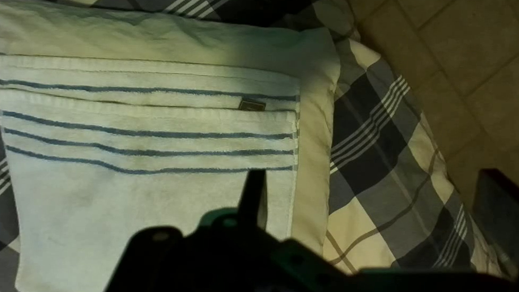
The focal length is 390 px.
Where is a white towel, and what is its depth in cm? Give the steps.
Pixel: (124, 165)
Opposite edges: (11, 181), (294, 189)
Size in pixels = √((294 - 11)² + (189 - 181)²) = 283 px
Real size ≈ 37.7 cm
Depth = focal length × real size / size in pixels = 390 × 37.7 / 283 = 52.0 cm
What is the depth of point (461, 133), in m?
1.422
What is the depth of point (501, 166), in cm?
148.8
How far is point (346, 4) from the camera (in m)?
0.732
